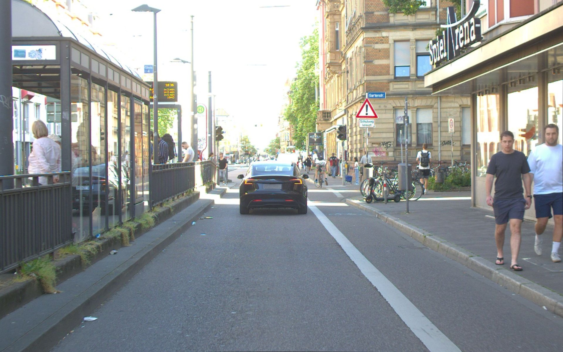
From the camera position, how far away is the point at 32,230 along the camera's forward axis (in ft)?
32.2

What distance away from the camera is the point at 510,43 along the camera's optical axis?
17.8m

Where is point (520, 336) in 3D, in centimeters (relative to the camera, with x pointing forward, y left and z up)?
(880, -211, -143)

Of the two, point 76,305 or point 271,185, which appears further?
point 271,185

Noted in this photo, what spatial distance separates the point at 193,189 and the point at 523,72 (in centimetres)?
1204

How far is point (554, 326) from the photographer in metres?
9.44

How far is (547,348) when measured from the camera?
8222mm

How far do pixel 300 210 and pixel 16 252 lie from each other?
17.5 metres

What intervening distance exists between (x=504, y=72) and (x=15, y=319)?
13.0 m

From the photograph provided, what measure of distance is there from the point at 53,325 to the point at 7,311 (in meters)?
0.39

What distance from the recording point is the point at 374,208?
2967 centimetres

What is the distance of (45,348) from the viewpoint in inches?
297

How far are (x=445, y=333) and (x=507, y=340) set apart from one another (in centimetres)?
57

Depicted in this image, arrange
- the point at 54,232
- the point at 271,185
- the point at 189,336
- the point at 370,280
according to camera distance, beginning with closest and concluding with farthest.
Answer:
the point at 189,336 → the point at 54,232 → the point at 370,280 → the point at 271,185

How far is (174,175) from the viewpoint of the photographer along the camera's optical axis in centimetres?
2330

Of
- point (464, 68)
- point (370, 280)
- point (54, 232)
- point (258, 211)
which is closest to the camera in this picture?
point (54, 232)

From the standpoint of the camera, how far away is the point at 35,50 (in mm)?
11972

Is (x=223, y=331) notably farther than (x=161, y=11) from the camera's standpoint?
No

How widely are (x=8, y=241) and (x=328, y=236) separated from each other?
12.1 meters

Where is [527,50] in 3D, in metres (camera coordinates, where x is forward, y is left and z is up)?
(16.97, -4.20, 2.05)

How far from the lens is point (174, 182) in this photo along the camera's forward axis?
23.2 metres

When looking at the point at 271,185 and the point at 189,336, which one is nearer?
the point at 189,336

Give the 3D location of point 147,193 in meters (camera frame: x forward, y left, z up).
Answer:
(18.02, 2.36, -0.38)
